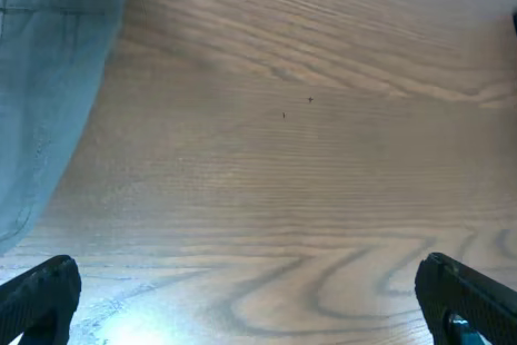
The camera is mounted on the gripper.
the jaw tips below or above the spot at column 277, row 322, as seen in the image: above
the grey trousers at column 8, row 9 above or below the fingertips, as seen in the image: above
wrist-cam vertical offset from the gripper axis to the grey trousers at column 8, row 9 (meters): 0.05 up
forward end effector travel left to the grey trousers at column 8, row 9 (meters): 0.15
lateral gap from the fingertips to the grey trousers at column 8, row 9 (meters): 0.14 to the left
